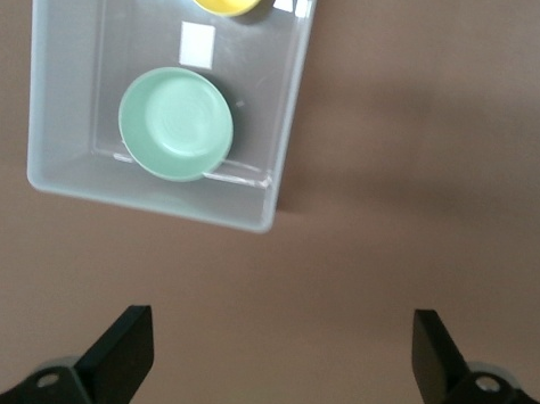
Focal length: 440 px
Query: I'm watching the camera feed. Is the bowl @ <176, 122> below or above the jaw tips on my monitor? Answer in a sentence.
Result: In the image, the bowl @ <176, 122> is above the jaw tips.
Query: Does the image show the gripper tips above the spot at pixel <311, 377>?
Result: Yes.
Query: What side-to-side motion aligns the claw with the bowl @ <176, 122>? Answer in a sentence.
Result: The left/right gap between the gripper fingers and the bowl @ <176, 122> measures 14.6 centimeters to the left.
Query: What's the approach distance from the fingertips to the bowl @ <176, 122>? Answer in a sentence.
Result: Ignoring sideways offset, the bowl @ <176, 122> is ahead of the fingertips along the gripper's pointing direction by 34.9 centimeters.
